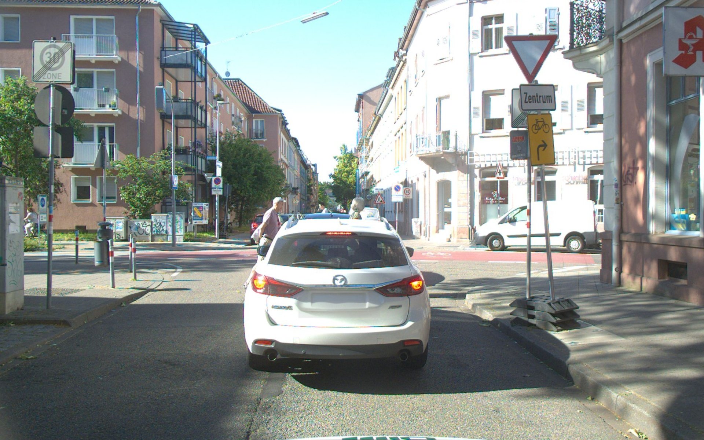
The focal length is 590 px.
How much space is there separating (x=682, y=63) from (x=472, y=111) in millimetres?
21902

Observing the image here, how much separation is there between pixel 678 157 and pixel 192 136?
3621 centimetres

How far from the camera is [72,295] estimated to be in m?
10.1

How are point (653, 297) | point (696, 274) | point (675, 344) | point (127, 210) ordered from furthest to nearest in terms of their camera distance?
point (127, 210), point (653, 297), point (696, 274), point (675, 344)

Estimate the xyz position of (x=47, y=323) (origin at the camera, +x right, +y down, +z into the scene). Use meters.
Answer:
(-4.23, 1.39, 8.07)

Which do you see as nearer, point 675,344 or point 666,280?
point 675,344

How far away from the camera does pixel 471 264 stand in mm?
17131

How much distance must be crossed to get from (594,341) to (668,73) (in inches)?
132

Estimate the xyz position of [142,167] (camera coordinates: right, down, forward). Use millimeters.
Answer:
(-11168, -2429, 30764)

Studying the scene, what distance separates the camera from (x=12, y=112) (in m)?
24.1

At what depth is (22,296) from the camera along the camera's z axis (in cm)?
874

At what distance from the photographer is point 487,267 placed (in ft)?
53.9

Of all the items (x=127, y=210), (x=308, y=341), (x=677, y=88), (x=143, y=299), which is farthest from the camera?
(x=127, y=210)

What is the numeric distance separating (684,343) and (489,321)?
9.51 feet

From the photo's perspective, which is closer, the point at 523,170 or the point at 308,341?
the point at 308,341

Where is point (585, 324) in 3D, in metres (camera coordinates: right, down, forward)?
(2.84, 1.28, 7.39)

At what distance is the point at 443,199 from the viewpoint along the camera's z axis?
101ft

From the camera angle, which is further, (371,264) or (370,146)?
(370,146)

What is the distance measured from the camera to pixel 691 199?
955 centimetres

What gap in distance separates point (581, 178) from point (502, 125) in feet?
26.2

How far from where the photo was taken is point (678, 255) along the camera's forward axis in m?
8.81

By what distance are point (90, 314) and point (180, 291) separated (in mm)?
2724

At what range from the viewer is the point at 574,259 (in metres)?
19.0
